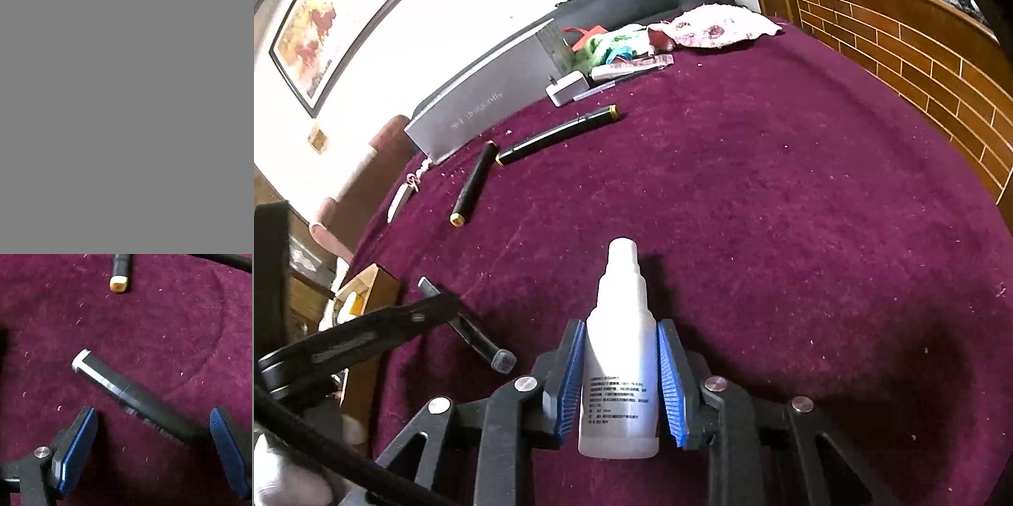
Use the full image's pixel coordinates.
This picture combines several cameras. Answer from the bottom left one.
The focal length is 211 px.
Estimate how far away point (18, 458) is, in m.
0.099
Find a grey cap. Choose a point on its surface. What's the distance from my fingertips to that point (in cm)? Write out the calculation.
Where the fingertips would meet: at (151, 412), depth ≈ 13.1 cm
Grey cap: at (130, 392), depth ≈ 11.9 cm
Ahead = object depth - fingertip depth = 11.9 - 13.1 = -1.2 cm
Right of the fingertips ≈ -1.2 cm
Down from the fingertips ≈ -1.4 cm
Distance = √(ahead² + right² + down²) = √((-1.2)² + (-1.2)² + (-1.4)²) = 2.2 cm
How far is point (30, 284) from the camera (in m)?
0.158
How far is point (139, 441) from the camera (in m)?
0.120
